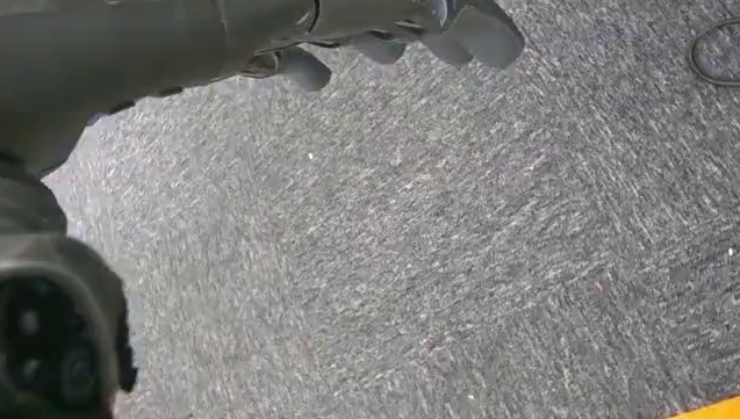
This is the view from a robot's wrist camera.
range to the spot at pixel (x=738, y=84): 19in
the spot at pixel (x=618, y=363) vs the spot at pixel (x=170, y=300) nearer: The spot at pixel (x=618, y=363)
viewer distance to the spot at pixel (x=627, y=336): 20in
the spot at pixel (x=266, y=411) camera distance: 33in
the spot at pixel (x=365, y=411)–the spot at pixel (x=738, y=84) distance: 24in
